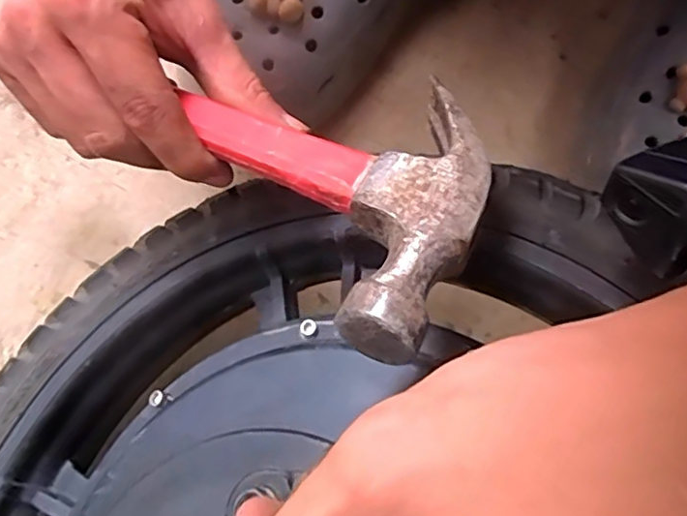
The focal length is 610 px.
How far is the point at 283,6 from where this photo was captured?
0.350 m

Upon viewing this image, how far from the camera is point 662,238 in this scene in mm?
172

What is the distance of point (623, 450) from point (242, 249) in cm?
20.0

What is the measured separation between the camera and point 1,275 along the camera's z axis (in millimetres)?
366

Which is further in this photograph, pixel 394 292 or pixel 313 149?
pixel 313 149

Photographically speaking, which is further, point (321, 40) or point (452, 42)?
point (452, 42)

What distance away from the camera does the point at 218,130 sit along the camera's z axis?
0.726 ft

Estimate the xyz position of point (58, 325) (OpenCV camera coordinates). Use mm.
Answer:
(-131, 29, 287)

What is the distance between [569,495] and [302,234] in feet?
0.608

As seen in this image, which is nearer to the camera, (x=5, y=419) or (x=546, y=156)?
(x=5, y=419)

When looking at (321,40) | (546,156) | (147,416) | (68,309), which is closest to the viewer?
(147,416)

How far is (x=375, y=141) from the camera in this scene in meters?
0.401

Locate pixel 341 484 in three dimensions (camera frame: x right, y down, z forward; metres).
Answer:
(0.000, 0.039, 0.116)

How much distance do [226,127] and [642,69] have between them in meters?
0.278

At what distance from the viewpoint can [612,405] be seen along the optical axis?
0.108 metres

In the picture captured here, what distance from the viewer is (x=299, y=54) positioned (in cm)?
35.8

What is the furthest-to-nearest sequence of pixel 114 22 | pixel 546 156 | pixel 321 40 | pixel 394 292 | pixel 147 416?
pixel 546 156 > pixel 321 40 > pixel 147 416 > pixel 114 22 > pixel 394 292

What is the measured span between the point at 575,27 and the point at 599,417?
0.396 m

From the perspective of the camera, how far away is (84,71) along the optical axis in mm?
204

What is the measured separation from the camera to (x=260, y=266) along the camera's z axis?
0.923 feet

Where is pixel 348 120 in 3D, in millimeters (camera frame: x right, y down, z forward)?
(4, -94, 403)

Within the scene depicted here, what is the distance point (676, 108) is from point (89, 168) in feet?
1.186

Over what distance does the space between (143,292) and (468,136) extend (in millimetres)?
165
